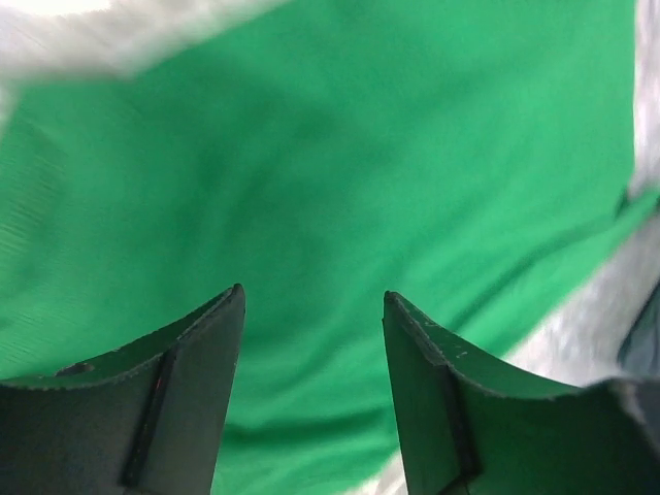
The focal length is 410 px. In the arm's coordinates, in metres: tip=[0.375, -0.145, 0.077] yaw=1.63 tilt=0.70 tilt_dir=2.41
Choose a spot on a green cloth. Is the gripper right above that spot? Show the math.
Green cloth: at (335, 154)
Where the gripper would land: (256, 245)
Offset right in the image ~ 0.041 m
Offset up in the image ~ 0.041 m
Image right, in the arm's axes = (cos(yaw), sin(yaw)) = (cos(1.63), sin(1.63)) = (-0.059, 0.998)
Image up, in the arm's axes = (-sin(yaw), cos(yaw)) = (-0.998, -0.059)
Move = offset right * image right + offset up * image up = 0.041 * (-0.059, 0.998) + 0.041 * (-0.998, -0.059) = (-0.043, 0.038) m
New position = tip + move = (0.375, -0.145) + (-0.043, 0.038) = (0.332, -0.107) m
Length of the move = sqrt((-0.043)**2 + 0.038**2) = 0.057 m
Lined up (within 0.02 m)? 0.057 >= 0.02, so no
